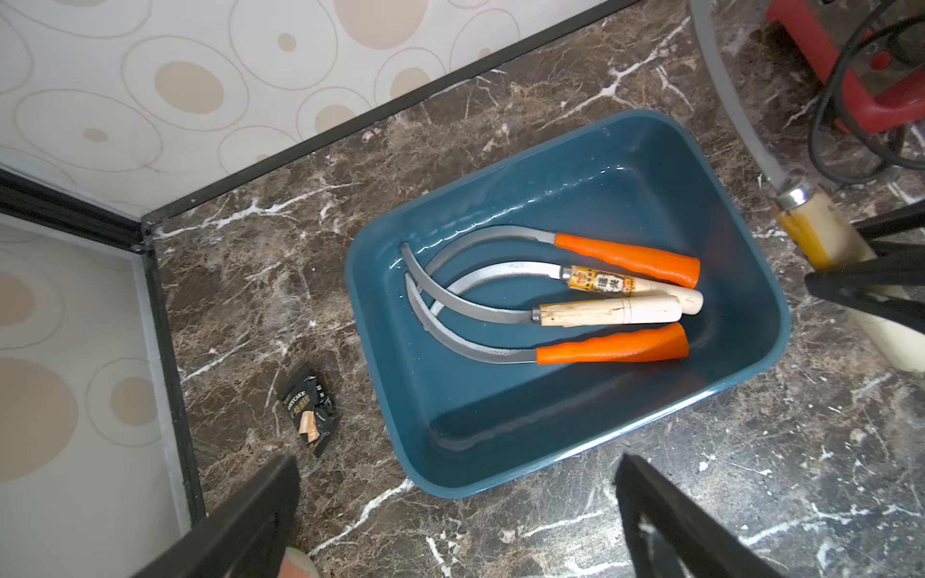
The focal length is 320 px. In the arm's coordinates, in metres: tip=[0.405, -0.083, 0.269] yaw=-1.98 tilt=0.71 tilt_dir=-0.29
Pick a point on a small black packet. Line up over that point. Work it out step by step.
Small black packet: at (306, 402)
Spot straight below the gripper: (483, 397)
Error right in the image ≈ -0.183 m
Error up in the image ≈ -0.004 m
Image right, in the arm's axes = (cos(yaw), sin(yaw)) = (cos(-1.98), sin(-1.98)) = (-0.398, -0.917)
Image up, in the arm's axes = (-sin(yaw), cos(yaw)) = (0.917, -0.398)
Move = error right × image right + error up × image up = -0.183 × (-0.398, -0.917) + (-0.004) × (0.917, -0.398) = (0.069, 0.169) m
New position = tip + move = (0.405, -0.083) + (0.069, 0.169) = (0.474, 0.086) m
Distance to move = √(0.069² + 0.169²) = 0.183 m
Lined up before the move (within 0.02 m)? 0.183 ≥ 0.02, so no
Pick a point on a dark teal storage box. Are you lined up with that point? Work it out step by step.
Dark teal storage box: at (621, 181)
Spot straight below the gripper: (483, 397)
Error right in the image ≈ 0.162 m
Error up in the image ≈ 0.220 m
Image right, in the arm's axes = (cos(yaw), sin(yaw)) = (cos(-1.98), sin(-1.98)) = (-0.398, -0.917)
Image up, in the arm's axes = (-sin(yaw), cos(yaw)) = (0.917, -0.398)
Move = error right × image right + error up × image up = 0.162 × (-0.398, -0.917) + 0.220 × (0.917, -0.398) = (0.137, -0.236) m
New position = tip + move = (0.405, -0.083) + (0.137, -0.236) = (0.542, -0.319) m
Distance to move = √(0.137² + (-0.236)²) = 0.273 m
Lined up (within 0.02 m)? 0.273 ≥ 0.02, so no
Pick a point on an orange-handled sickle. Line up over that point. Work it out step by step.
Orange-handled sickle: at (666, 266)
Spot straight below the gripper: (483, 397)
Error right in the image ≈ 0.190 m
Error up in the image ≈ 0.122 m
Image right, in the arm's axes = (cos(yaw), sin(yaw)) = (cos(-1.98), sin(-1.98)) = (-0.398, -0.917)
Image up, in the arm's axes = (-sin(yaw), cos(yaw)) = (0.917, -0.398)
Move = error right × image right + error up × image up = 0.190 × (-0.398, -0.917) + 0.122 × (0.917, -0.398) = (0.036, -0.223) m
New position = tip + move = (0.405, -0.083) + (0.036, -0.223) = (0.441, -0.306) m
Distance to move = √(0.036² + (-0.223)²) = 0.226 m
Lined up before the move (within 0.02 m)? 0.226 ≥ 0.02, so no
